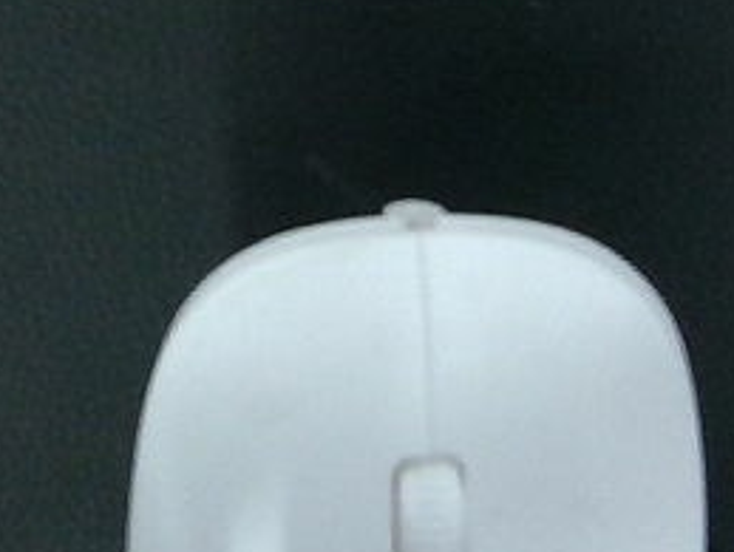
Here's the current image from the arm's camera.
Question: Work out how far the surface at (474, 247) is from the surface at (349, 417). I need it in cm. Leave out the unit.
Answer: 2.0

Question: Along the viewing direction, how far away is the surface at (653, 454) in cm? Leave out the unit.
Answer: 13.3

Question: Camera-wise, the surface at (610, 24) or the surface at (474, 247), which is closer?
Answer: surface at (474, 247)

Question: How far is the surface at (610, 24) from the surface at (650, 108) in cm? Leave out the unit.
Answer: 1.2

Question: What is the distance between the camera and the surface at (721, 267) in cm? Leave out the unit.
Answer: 17.6

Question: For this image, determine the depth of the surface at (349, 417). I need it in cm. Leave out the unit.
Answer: 12.6

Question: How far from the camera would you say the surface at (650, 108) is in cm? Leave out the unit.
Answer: 16.8

